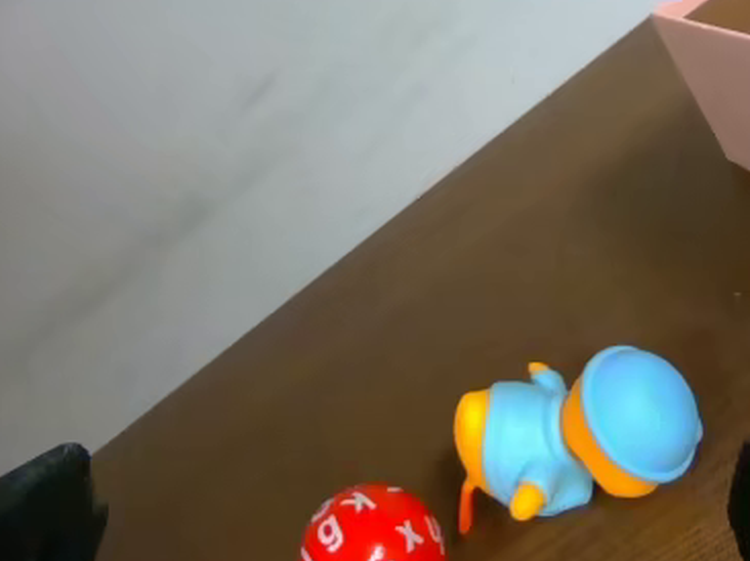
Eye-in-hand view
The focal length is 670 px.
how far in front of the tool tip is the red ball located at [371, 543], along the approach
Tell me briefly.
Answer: About 114 millimeters.
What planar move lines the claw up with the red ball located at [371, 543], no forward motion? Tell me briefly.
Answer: 19 millimeters left and 154 millimeters down to line up with the red ball located at [371, 543].
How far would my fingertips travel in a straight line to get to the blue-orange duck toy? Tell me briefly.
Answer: Something like 196 millimeters.
